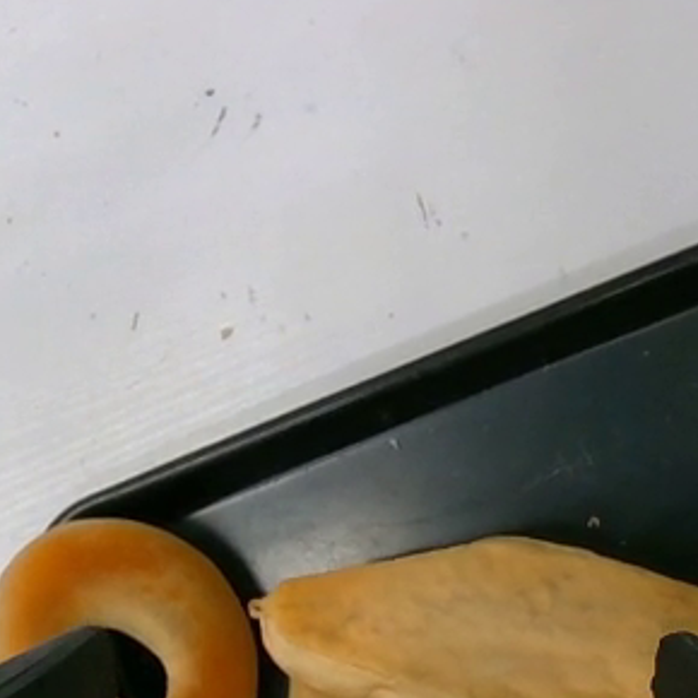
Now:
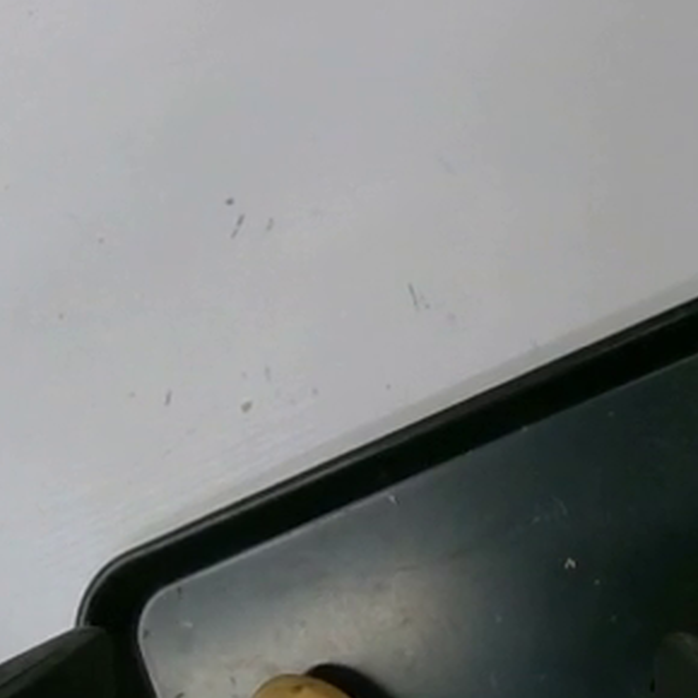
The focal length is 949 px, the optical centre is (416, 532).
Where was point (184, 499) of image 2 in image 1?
[153, 437]
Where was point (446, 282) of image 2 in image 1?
[462, 195]
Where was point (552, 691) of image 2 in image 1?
hidden
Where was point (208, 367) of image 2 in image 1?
[182, 285]
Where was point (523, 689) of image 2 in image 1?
hidden
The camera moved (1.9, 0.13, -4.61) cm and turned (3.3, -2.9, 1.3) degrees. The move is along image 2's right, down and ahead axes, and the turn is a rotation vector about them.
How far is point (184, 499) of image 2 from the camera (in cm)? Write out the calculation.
Same point in image 1: (153, 437)
Lens distortion: small
Corrected for the turn = (153, 437) rotated by (-3.3, 2.9, -1.3) degrees = (204, 498)
Disparity in x = 204 - 184 = 20 px
Pixels from centre = 204 - 416 = -212 px
Depth = (focal length * move right - pixels from centre * move ahead) / disparity = (949 * 1.9 - (-212) * (-4.61)) / 20 = (1803.1 - 977.32) / 20 = 825.78 / 20 = 41.3 cm
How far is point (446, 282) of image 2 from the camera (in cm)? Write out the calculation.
Same point in image 1: (462, 195)
Lens distortion: small
Corrected for the turn = (462, 195) rotated by (-3.3, 2.9, -1.3) degrees = (502, 253)
Disparity in x = 502 - 446 = 56 px
Pixels from centre = 502 - 416 = 86 px
Depth = (focal length * move right - pixels from centre * move ahead) / disparity = (949 * 1.9 - 86 * (-4.61)) / 56 = (1803.1 - (-396.46)) / 56 = 2199.56 / 56 = 39.3 cm
